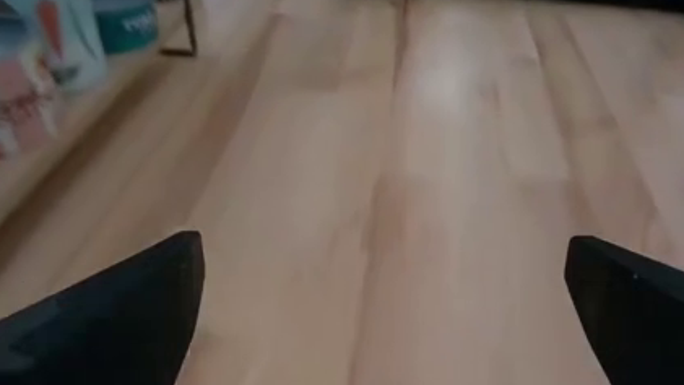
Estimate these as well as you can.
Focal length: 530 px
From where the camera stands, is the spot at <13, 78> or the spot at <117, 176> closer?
the spot at <13, 78>
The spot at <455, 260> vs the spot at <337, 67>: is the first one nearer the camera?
yes
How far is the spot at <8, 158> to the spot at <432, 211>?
25.0 centimeters
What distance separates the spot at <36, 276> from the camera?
28.9 centimeters
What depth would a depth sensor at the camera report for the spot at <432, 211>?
33.8 centimeters
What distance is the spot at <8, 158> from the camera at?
29.3 centimeters
